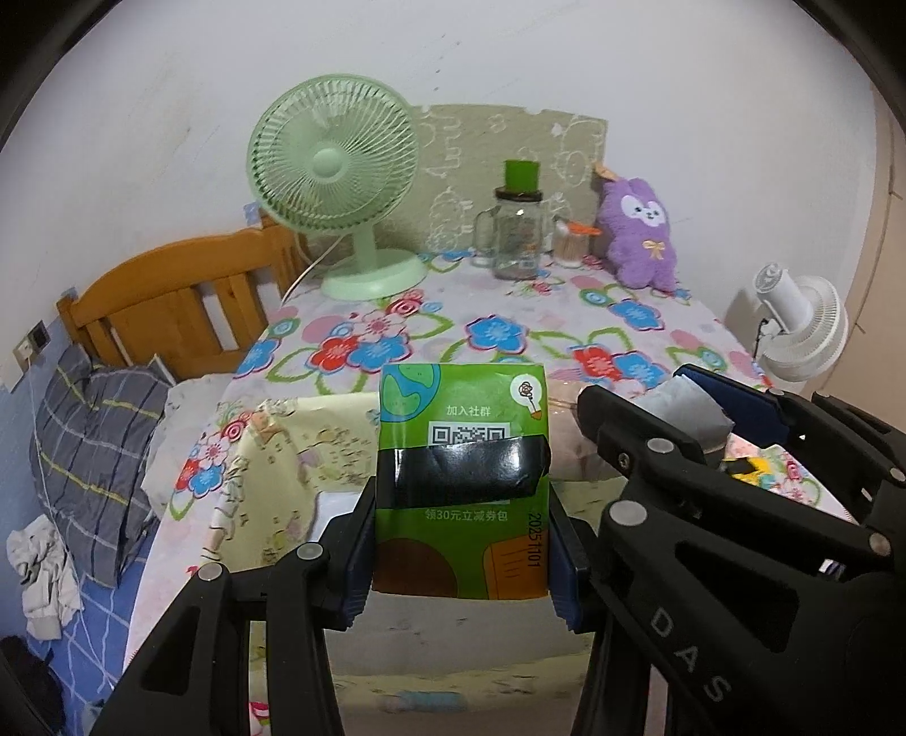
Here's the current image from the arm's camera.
[request] Determine the physical width of the cartoon-print box. Report lengths in metres. Round it. Digits only.
[reply] 0.05
[request] Estimate how far the cartoon-print box at column 464, row 453 lies from the purple plush rabbit at column 640, row 251 in the physical scene. Report lengths in metres. Round it. Digits only.
[reply] 0.55
[request] Camera distance of the cartoon-print box (metres)? Round it. Digits only.
[reply] 0.10
[request] What depth does the camera see the purple plush rabbit at (metres)? Round it. Digits only.
[reply] 0.48
